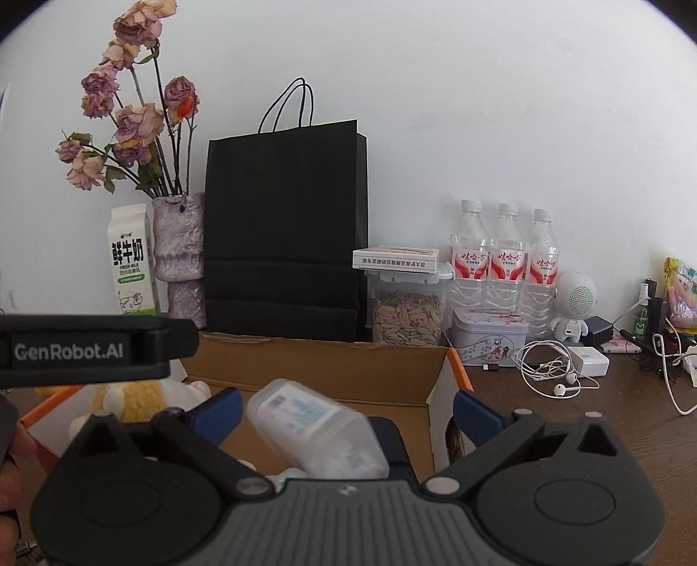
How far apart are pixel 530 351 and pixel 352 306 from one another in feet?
0.93

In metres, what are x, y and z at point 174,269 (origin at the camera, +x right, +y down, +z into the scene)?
(-0.297, -0.077, 0.490)

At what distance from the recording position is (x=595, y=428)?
6.8 centimetres

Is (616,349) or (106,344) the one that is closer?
(106,344)

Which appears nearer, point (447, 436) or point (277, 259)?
point (447, 436)

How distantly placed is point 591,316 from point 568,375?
0.759 feet

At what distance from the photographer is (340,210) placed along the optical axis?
422mm

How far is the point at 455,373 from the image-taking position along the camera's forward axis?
26.7cm

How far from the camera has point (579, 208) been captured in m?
0.45

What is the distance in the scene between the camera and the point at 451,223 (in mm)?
506

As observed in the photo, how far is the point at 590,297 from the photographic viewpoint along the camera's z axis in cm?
42.4

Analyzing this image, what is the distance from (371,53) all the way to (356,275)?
0.41m

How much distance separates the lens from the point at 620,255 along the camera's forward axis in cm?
45.0

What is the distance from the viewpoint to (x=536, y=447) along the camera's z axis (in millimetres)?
75

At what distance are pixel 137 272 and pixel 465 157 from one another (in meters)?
0.59

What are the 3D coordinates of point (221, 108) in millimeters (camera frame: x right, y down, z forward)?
(-251, -406, 510)

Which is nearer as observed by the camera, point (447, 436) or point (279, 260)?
point (447, 436)
